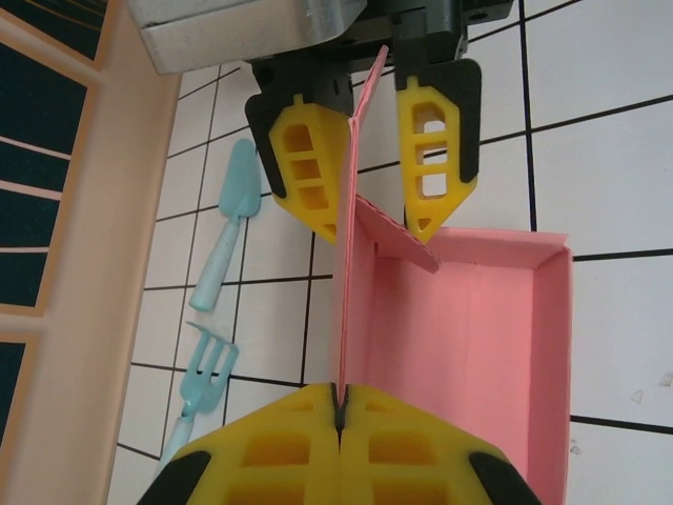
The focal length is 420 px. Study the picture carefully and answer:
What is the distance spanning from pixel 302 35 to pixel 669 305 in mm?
263

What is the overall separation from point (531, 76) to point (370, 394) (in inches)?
12.56

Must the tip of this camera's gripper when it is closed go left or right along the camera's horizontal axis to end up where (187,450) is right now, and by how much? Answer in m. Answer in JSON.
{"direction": "left", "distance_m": 0.024}

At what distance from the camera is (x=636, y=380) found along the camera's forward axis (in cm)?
23.7

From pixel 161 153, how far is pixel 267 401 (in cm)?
43.3

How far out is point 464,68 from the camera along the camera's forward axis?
0.403 feet

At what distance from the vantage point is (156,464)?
473mm

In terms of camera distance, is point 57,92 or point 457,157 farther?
point 57,92

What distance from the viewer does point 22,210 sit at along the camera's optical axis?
19.74 inches

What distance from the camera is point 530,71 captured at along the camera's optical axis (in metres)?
0.32

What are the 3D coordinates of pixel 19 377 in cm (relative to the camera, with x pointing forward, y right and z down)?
(48.4, -37.0, 14.4)

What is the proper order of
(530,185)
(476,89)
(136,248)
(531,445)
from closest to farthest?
1. (476,89)
2. (531,445)
3. (530,185)
4. (136,248)

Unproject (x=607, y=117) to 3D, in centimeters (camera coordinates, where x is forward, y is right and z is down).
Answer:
(27.8, 18.4, -9.3)

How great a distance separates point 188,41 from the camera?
8.1 centimetres

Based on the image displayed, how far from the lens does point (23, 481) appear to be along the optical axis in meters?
0.48

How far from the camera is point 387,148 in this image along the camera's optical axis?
1.255 ft

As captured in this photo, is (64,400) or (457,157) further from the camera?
(64,400)

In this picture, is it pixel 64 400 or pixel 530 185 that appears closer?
pixel 530 185

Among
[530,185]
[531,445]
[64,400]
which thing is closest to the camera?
[531,445]

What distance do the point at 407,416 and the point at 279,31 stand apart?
75mm

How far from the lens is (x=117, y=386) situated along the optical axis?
562 mm

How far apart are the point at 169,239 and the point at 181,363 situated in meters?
0.17

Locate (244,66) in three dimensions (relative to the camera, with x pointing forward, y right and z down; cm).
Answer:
(55.7, -12.1, -25.3)

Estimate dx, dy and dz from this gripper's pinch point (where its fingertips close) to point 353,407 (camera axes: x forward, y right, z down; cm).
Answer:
(-1.4, 0.2, -0.5)

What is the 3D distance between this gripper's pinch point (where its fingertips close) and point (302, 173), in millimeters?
92

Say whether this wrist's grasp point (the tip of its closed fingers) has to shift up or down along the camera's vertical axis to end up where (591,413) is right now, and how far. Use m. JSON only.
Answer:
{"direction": "down", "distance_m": 0.061}

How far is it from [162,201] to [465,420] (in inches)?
20.22
